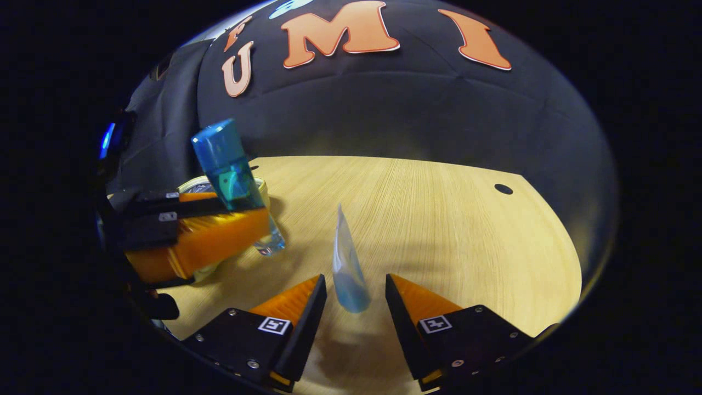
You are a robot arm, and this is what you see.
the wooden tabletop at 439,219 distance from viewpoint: 26 centimeters
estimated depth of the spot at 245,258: 22 centimeters
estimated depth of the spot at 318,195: 35 centimeters
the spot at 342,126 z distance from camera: 46 centimeters
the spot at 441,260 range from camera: 19 centimeters
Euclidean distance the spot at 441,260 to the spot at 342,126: 45 centimeters
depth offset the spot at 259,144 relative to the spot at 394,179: 23 centimeters
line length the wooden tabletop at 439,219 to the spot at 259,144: 71 centimeters
